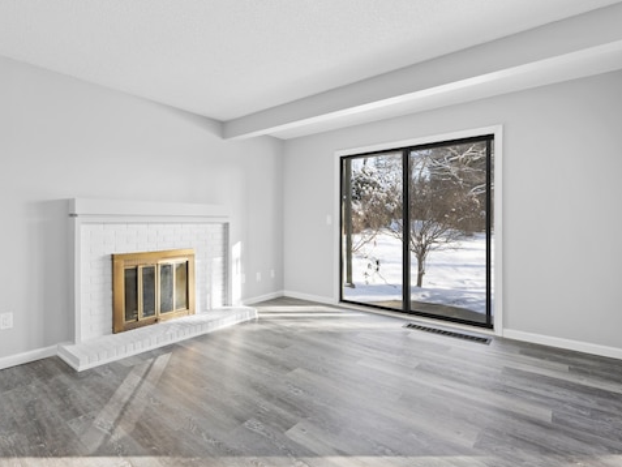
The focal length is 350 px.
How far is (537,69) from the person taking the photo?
2.89 meters

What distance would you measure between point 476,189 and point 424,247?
84 cm

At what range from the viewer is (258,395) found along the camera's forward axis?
7.52 ft

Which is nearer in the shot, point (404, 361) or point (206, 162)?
point (404, 361)

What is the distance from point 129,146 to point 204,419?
271cm

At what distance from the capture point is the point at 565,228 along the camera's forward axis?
3.43 metres

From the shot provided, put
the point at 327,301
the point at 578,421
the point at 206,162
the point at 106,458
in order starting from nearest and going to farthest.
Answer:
the point at 106,458 < the point at 578,421 < the point at 206,162 < the point at 327,301

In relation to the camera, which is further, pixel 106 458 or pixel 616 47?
pixel 616 47

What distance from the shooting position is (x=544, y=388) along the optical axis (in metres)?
2.58

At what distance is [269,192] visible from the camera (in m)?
5.18

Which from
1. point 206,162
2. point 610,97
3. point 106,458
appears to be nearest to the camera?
point 106,458

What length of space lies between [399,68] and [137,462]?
3.32 meters

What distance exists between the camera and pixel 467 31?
2.56m

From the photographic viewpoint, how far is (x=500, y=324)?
3715 millimetres

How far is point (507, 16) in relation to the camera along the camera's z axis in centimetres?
239

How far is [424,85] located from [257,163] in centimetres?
264

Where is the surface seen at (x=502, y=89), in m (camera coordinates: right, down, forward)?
(1.82, -1.39, 3.58)

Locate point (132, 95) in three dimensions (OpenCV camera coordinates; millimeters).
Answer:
(-1838, -1403, 3388)

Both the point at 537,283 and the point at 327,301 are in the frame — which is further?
the point at 327,301

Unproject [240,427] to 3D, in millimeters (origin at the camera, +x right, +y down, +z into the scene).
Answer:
(-412, 1106, 1933)

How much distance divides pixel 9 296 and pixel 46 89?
176cm

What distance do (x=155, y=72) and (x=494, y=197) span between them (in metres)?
3.47

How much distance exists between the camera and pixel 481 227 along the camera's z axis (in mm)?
3907
